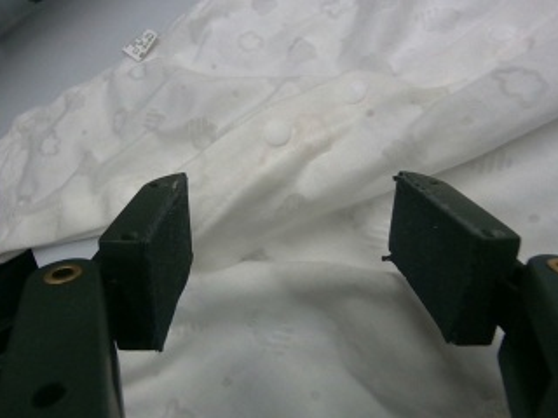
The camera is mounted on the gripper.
The distance between the lens and the leg at (x=314, y=347) is 12.7 centimeters.
From the leg at (x=314, y=347) to pixel (x=517, y=93) it is 10.5 centimeters.
Checking pixel (x=543, y=180) against pixel (x=201, y=58), the farther from the camera turns out to be pixel (x=201, y=58).
The camera depth at pixel (x=482, y=185) is 13.2 centimeters.
The Euclidean distance from pixel (x=543, y=180) to pixel (x=482, y=185) measures 1.8 centimeters.
Looking through the camera, pixel (x=16, y=67) is about 27.2 centimeters away.
